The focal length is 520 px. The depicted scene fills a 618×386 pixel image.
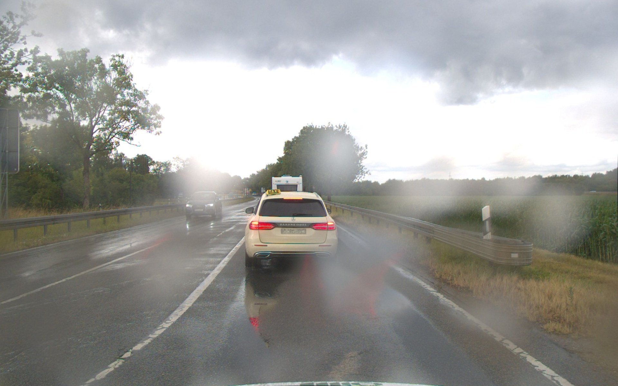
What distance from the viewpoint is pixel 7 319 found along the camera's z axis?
633 cm

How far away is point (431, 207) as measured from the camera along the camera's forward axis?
3959 centimetres

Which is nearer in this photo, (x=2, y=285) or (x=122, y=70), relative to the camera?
(x=2, y=285)

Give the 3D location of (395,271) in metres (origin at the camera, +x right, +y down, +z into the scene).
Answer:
(1.57, 1.51, 9.99)

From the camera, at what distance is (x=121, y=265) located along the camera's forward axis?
35.8ft

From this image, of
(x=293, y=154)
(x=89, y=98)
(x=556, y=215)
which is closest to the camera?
(x=556, y=215)

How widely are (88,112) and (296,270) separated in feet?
89.8

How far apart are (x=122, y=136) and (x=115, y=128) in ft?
2.44

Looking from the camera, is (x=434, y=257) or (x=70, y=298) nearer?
(x=70, y=298)

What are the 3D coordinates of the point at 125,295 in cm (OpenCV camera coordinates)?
(-276, 148, 761)

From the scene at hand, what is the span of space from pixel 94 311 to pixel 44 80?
31549mm

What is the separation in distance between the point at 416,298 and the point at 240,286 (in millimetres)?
2812

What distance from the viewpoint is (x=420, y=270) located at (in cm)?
1013

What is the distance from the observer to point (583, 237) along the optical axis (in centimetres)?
1897

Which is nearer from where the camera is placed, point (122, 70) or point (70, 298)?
point (70, 298)

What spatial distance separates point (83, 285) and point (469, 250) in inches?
269

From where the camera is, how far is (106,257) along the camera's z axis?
1249 centimetres

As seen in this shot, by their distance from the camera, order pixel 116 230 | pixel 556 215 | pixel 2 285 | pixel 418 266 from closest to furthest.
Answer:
pixel 2 285
pixel 418 266
pixel 556 215
pixel 116 230

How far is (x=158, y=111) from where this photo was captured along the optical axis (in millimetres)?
36726

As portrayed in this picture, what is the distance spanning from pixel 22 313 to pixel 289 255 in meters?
4.34

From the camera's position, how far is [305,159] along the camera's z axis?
244 feet

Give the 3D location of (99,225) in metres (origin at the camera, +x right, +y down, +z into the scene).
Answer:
(-10.34, 1.62, 25.07)

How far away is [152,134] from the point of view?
39.6 meters
